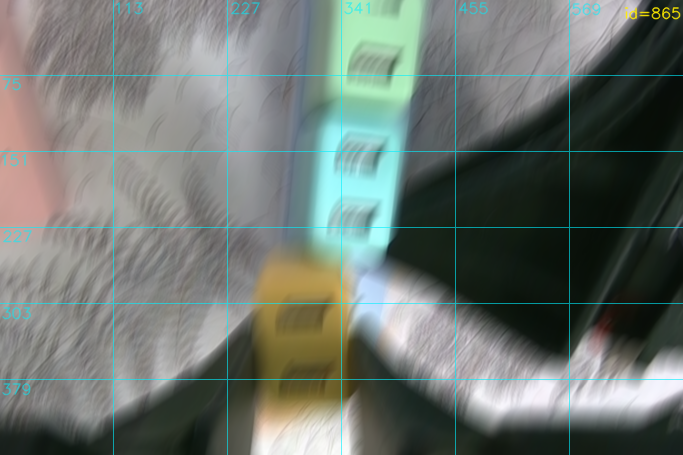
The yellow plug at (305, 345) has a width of 0.025 metres.
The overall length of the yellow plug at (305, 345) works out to 0.045 metres.
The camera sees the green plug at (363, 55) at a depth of 0.127 metres.
